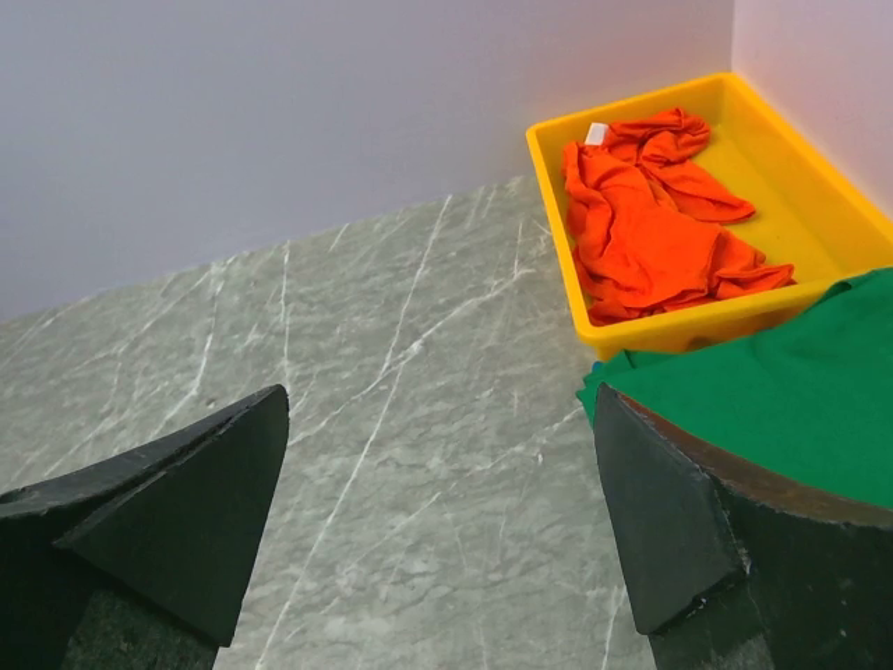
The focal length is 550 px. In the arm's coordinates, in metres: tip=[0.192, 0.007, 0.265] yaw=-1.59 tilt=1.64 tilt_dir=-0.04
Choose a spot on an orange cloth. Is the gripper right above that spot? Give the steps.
Orange cloth: pixel (656, 251)
Where the gripper would land: (580, 653)
Error right in the image ≈ 0.119 m
Error up in the image ≈ 0.304 m
Image right, in the arm's axes = (cos(yaw), sin(yaw)) = (cos(-1.59), sin(-1.59)) = (-0.019, -1.000)
Image up, in the arm's axes = (-sin(yaw), cos(yaw)) = (1.000, -0.019)
Move = error right × image right + error up × image up = 0.119 × (-0.019, -1.000) + 0.304 × (1.000, -0.019) = (0.302, -0.125) m
New position = tip + move = (0.192, 0.007) + (0.302, -0.125) = (0.494, -0.118) m
Length of the move = √(0.302² + (-0.125)²) = 0.327 m
Lined up (within 0.02 m)? 0.327 ≥ 0.02, so no
